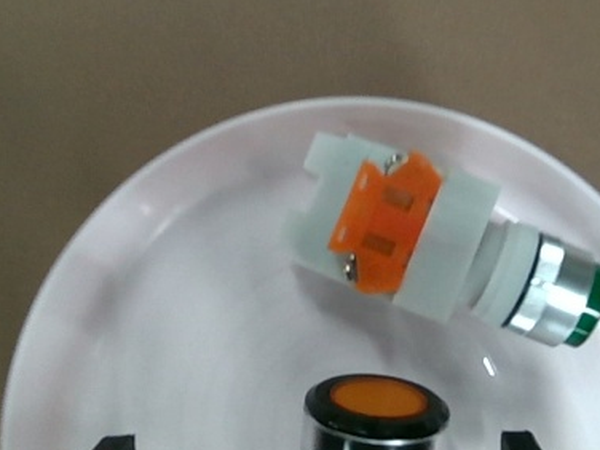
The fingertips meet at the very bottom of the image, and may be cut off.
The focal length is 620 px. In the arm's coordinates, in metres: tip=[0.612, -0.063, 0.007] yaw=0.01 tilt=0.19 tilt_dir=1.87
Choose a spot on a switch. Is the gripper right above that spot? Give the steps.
Switch: pixel (375, 433)
Going straight down, the gripper lands at: (319, 444)
Offset right in the picture: about 0.016 m
Offset up in the picture: about 0.012 m
Picture right, in the arm's axes = (cos(yaw), sin(yaw)) = (cos(0.01), sin(0.01)) = (1.000, 0.010)
Picture up, in the arm's axes = (-sin(yaw), cos(yaw)) = (-0.010, 1.000)
Move = offset right * picture right + offset up * picture up = 0.016 * (1.000, 0.010) + 0.012 * (-0.010, 1.000) = (0.016, 0.012) m
New position = tip + move = (0.612, -0.063) + (0.016, 0.012) = (0.628, -0.051) m
Length of the move = sqrt(0.016^2 + 0.012^2) = 0.02000 m
Lined up (within 0.02 m)? 0.02000 >= 0.02, so no
